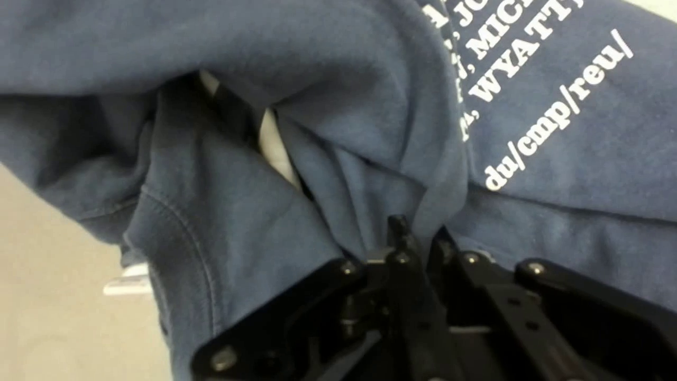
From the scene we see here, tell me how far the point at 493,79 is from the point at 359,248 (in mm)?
97

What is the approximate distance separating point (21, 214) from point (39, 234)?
0.067ft

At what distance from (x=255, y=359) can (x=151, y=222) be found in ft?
0.305

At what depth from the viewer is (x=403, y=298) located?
9.9 cm

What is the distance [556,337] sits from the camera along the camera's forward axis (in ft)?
0.276

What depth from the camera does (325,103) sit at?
16.2 centimetres

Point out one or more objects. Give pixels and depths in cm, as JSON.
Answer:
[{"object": "t-shirt", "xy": [359, 69], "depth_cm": 14.9}]

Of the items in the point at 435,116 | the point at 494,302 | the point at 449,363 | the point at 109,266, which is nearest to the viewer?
the point at 449,363

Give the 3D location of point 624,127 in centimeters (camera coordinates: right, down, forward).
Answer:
(12.0, -2.7, 16.4)

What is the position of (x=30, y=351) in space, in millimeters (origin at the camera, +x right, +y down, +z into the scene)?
(-212, 110, 266)

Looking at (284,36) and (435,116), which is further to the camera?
(435,116)

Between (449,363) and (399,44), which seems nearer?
(449,363)

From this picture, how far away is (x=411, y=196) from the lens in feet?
0.572

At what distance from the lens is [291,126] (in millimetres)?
179

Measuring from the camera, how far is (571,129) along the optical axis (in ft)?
0.554

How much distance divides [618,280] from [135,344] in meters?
0.266

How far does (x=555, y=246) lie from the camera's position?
6.73 inches

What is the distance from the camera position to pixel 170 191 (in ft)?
0.523
